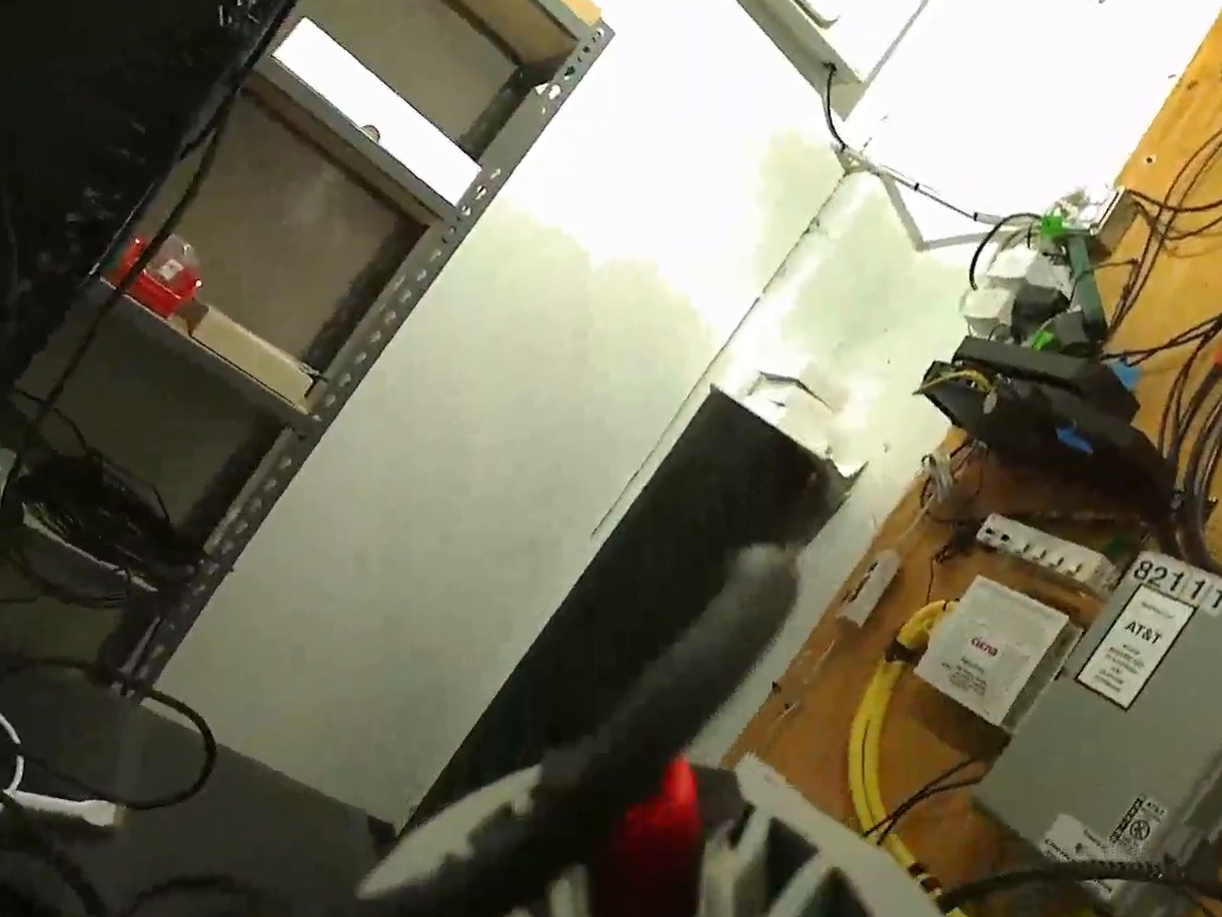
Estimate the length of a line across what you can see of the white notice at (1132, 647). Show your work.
True span ~ 13.6 cm
Edge pixels: (1100, 694), (1168, 595)
Apparent span = sqrt((1168 - 1100)**2 + (694 - 595)**2) = 120 px
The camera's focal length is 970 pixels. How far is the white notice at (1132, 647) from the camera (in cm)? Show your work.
Distance from the camera = focal length * true span / apparent span = 970 * 13.6 / 120 = 109.9 cm
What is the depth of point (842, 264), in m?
2.003
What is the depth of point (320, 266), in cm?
164.5
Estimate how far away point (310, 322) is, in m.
1.662
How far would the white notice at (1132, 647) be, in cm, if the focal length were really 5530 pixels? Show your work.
Distance from the camera = focal length * true span / apparent span = 5530 * 13.6 / 120 = 626.7 cm
